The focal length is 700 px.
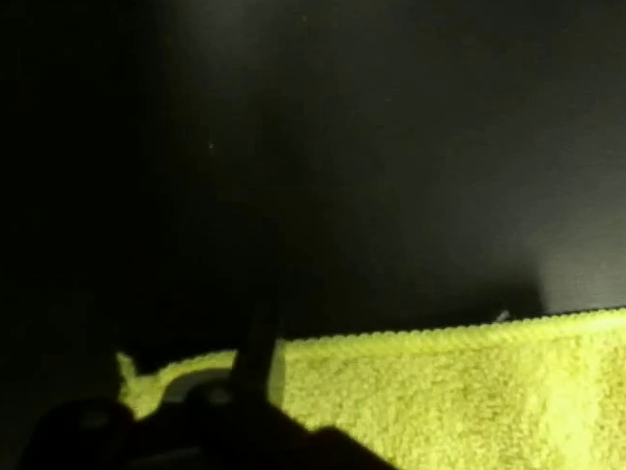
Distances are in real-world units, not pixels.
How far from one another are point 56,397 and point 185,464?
0.071 metres

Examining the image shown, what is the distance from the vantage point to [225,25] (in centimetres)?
17.1

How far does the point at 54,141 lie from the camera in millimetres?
167

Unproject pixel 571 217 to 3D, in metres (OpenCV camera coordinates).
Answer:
(0.070, -0.005, 0.186)

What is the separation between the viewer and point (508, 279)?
185 millimetres

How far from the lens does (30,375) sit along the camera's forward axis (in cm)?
17.0

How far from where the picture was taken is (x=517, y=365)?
0.609 feet

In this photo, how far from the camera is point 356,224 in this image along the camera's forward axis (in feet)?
0.585

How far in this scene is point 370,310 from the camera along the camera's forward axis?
7.10 inches

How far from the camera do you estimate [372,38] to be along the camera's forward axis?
0.176m

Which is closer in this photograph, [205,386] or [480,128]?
[205,386]

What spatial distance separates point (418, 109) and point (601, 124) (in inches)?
2.02

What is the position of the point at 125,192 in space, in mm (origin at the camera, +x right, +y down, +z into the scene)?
(-45, -10, 170)

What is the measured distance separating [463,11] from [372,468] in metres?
0.128

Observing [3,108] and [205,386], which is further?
[3,108]

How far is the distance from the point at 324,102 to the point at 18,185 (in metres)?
0.075

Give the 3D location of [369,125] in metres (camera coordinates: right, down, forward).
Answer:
(0.015, -0.028, 0.177)

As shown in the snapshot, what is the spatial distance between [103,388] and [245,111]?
0.076 meters

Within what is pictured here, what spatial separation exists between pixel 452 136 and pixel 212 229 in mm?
66

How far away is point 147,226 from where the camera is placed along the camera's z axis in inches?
6.75
